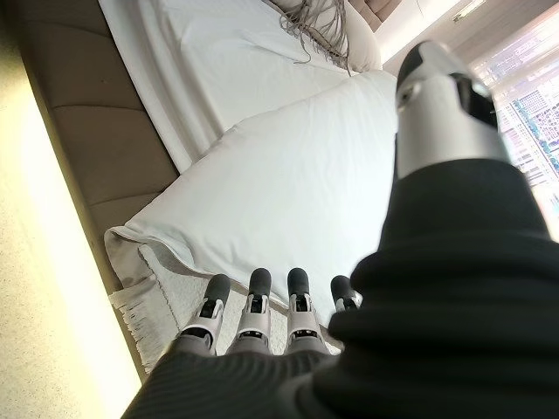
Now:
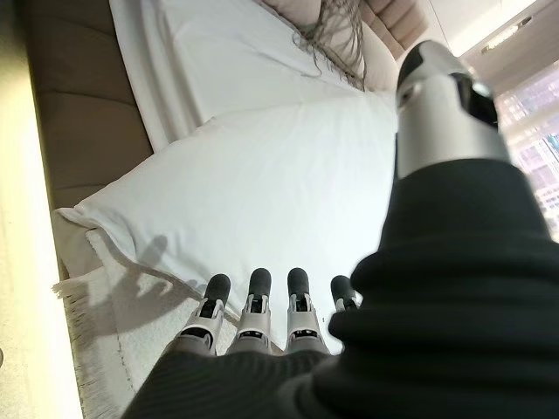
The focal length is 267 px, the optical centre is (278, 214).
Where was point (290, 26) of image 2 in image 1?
[277, 10]
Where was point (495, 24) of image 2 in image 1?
out of view
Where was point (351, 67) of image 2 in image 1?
[335, 47]
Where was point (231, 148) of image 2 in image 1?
[259, 157]
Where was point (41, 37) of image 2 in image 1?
[39, 46]
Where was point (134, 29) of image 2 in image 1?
[133, 30]
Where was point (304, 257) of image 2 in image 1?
[337, 251]
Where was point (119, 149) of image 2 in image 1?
[139, 159]
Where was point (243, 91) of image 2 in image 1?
[249, 90]
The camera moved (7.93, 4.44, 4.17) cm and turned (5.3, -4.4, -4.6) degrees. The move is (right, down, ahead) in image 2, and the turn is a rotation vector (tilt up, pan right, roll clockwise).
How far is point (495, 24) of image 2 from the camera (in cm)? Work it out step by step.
Same point in image 1: out of view, so can't triangulate
Depth ≈ 196.7 cm
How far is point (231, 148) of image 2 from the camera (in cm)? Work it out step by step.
Same point in image 1: (259, 157)
Lens distortion: small
Corrected for the turn = (259, 157) rotated by (-5.3, 4.4, 4.6) degrees = (283, 182)
Shift in x = 283 − 231 = 52 px
Pixels from centre = 283 − 278 = 5 px
Depth = (focal length × move right − pixels from centre × move ahead) / shift = (267 × 7.93 − 5 × 4.17) / 52 = (2117.31 − 20.85) / 52 = 2096.46 / 52 = 40.3 cm
